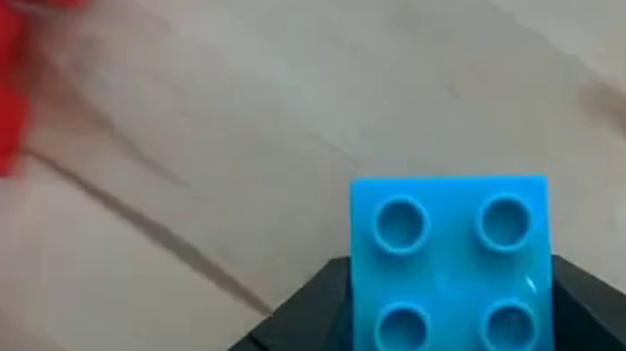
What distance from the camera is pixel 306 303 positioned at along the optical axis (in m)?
0.09

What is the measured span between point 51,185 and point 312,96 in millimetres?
63

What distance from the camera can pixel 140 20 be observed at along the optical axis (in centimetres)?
14.2

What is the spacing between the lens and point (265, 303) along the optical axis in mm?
133

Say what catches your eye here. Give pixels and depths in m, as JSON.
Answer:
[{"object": "small blue block", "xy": [453, 279], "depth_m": 0.089}]

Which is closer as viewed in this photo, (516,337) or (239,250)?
(516,337)

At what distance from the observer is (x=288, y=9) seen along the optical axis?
5.38 inches

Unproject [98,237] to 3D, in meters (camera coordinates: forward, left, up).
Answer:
(0.141, 0.047, -0.014)

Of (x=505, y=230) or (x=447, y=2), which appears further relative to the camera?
(x=447, y=2)

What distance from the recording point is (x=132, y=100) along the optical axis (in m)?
0.14

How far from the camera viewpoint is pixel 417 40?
13.1 cm

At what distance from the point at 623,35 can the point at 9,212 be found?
14.4cm

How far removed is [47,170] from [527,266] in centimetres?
10.9

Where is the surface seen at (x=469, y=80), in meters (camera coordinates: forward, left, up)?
(0.129, -0.035, 0.021)

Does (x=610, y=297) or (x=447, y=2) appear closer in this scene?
(x=610, y=297)

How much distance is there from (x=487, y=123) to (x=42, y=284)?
10.7 cm

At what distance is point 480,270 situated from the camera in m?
0.09

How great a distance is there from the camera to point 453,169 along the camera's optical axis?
0.13m
